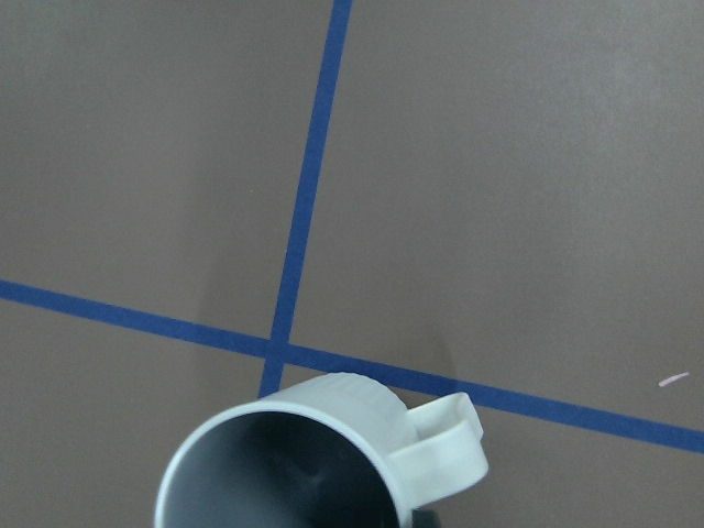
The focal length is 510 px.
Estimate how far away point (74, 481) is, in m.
0.26
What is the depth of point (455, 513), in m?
0.24
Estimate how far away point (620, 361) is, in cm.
24.1
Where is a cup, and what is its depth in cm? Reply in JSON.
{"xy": [343, 418], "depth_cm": 18.0}
